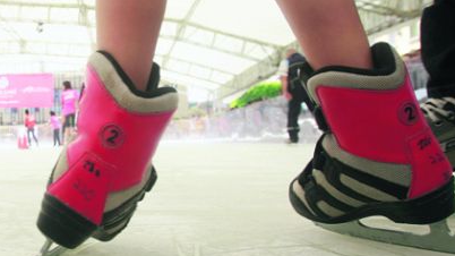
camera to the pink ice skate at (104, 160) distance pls I'd say 605 millimetres.
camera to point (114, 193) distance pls I'd say 620 millimetres.
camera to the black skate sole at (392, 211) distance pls I'd say 652 millimetres.
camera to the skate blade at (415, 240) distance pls I'd say 676 millimetres.
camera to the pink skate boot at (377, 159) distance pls I'd say 647 millimetres.
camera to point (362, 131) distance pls I'd say 645 millimetres.
